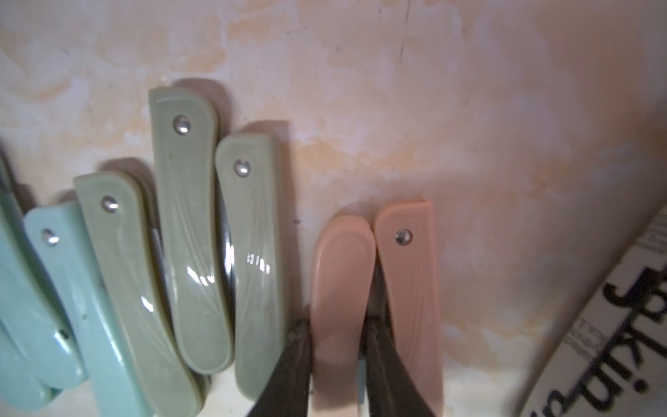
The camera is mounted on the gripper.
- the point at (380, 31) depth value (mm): 80
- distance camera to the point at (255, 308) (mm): 89
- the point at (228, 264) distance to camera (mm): 90
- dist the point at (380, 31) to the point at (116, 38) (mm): 92
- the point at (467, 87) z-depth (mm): 82
